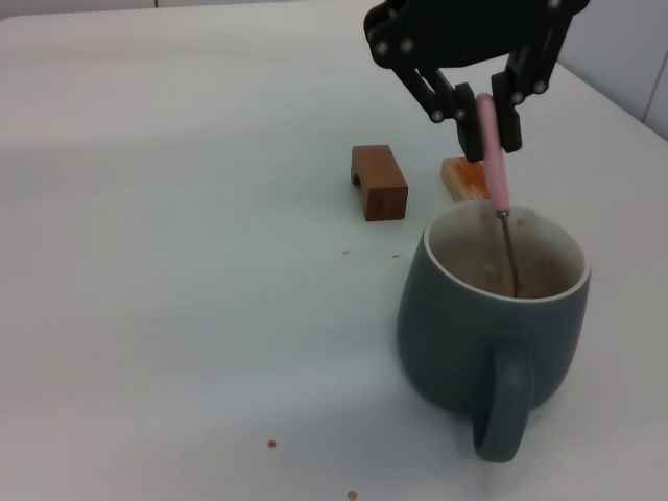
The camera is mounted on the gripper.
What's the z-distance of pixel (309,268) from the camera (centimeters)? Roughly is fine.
42cm
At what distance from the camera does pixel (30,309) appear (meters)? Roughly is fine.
0.38m
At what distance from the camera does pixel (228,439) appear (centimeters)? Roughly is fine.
31cm
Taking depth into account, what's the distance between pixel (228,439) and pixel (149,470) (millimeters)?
38mm
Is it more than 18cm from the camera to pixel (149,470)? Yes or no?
Yes
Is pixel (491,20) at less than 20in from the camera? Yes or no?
Yes
